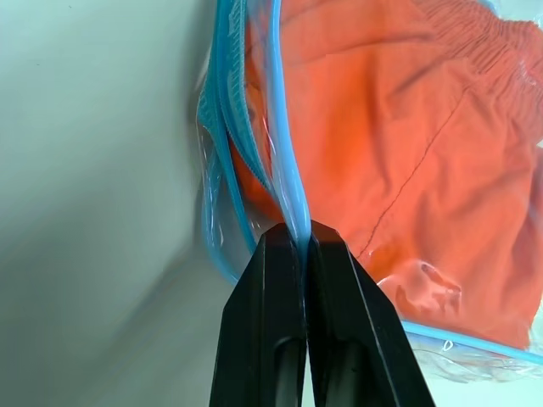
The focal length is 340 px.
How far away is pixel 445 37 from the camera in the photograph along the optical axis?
0.180 metres

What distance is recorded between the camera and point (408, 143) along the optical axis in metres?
0.142

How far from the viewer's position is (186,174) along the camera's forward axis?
0.116m

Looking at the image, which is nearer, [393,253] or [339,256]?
[339,256]

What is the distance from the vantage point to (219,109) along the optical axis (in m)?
0.100

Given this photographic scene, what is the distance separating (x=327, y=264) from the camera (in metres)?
0.069

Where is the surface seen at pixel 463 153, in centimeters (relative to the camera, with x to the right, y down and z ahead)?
(9.5, -2.4, 16.2)

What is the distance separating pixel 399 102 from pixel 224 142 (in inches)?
3.48

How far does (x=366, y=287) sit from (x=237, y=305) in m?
0.026

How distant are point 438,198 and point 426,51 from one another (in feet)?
0.261

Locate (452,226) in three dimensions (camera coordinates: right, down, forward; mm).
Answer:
(79, 10, 143)

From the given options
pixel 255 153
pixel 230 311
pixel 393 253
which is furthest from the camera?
pixel 393 253

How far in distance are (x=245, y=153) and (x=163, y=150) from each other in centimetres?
3.8

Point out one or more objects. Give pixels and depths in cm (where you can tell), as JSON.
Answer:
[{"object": "blue edging", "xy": [284, 161]}, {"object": "orange cloth", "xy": [408, 127], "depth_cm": 14.4}]

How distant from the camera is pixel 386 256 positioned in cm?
12.4

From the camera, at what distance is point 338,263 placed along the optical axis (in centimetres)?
7.0

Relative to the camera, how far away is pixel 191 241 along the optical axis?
11.1 cm

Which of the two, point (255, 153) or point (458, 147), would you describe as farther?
point (458, 147)
